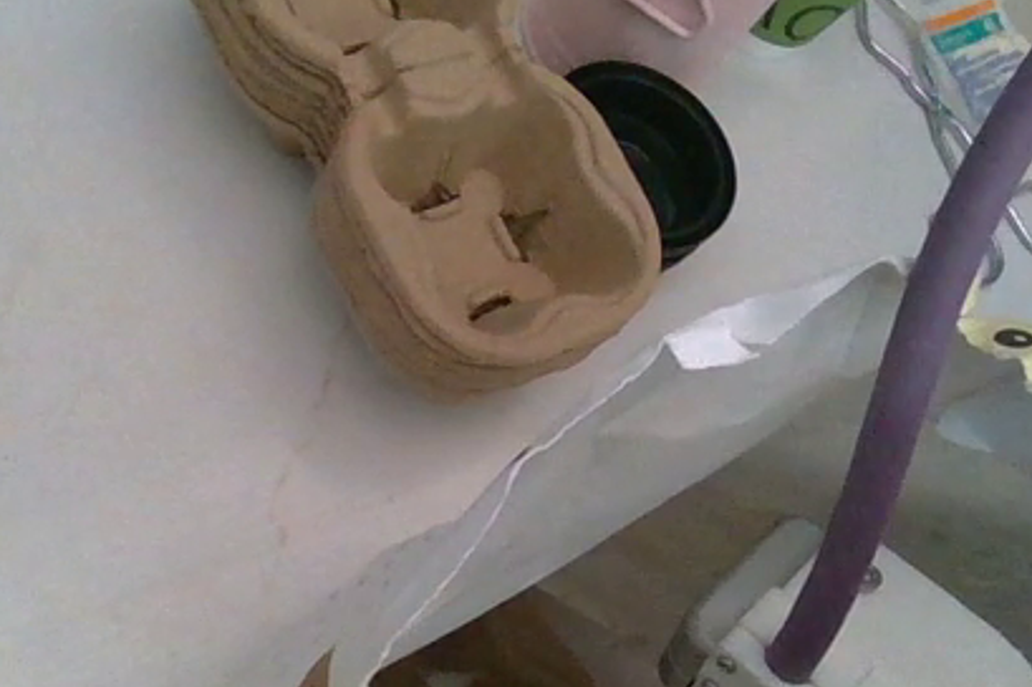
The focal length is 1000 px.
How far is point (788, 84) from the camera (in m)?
0.52
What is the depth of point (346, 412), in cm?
37.7
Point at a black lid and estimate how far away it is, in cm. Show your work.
Pixel: (677, 145)
Edges: (624, 64), (711, 233)
Size in the image = √((711 - 624)² + (233 - 64)²) = 190 px
Physical size ≈ 8.1 cm
Depth = focal length · physical size / size in the image = 1000 · 8.1 / 190 = 42.6 cm
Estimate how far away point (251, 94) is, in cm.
35.4
